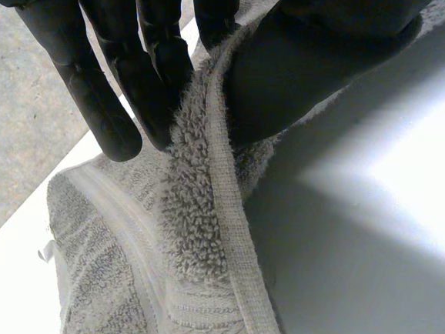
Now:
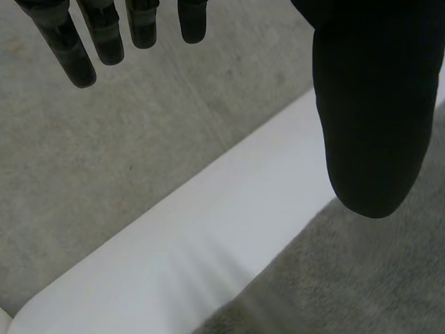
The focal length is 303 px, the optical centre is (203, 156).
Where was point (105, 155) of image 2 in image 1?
[1, 107]
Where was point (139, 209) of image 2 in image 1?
[57, 156]
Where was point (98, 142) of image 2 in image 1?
out of view
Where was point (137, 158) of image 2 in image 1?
[39, 105]
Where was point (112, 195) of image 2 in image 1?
[23, 147]
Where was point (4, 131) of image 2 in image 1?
out of view
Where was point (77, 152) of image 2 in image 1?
out of view
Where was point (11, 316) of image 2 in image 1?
out of view
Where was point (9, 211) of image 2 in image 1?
out of view
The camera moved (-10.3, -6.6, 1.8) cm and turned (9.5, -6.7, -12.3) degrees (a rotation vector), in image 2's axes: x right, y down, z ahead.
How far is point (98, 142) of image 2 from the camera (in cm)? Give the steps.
Same point in image 1: out of view, so can't triangulate
Estimated depth ≈ 61.5 cm
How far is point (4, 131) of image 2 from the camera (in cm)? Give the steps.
Same point in image 1: out of view, so can't triangulate
Estimated depth ≈ 55.5 cm
